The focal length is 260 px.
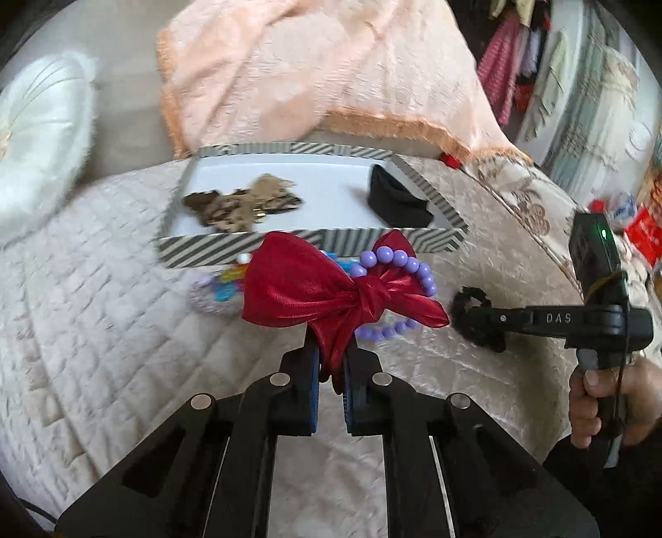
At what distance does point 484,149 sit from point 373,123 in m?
0.38

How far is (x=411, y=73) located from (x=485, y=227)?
367mm

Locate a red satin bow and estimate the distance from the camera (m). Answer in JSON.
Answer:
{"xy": [331, 286], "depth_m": 0.119}

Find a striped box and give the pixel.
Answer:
(316,240)

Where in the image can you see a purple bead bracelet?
(400, 256)

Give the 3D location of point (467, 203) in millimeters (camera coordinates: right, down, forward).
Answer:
(253, -123, 404)

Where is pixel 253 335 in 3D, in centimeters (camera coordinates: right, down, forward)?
(-5.4, 4.7, 17.8)

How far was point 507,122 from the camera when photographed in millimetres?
1298

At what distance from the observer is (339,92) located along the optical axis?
0.39 meters

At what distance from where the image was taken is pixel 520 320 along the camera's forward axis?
0.531ft

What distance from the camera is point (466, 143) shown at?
0.57m

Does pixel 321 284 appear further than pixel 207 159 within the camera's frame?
No

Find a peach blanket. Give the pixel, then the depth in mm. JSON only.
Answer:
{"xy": [331, 70], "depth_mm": 359}

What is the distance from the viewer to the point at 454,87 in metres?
0.46

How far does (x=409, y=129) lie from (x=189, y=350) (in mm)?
561

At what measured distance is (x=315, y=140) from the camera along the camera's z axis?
46.4 cm

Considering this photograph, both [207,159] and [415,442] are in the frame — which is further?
[207,159]

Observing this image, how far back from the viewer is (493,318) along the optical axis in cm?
18.5

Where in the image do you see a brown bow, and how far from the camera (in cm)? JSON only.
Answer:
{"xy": [245, 202], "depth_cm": 22.6}

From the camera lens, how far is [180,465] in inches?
1.57

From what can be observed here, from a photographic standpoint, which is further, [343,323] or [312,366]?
[343,323]

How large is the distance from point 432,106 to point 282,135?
35.2 centimetres
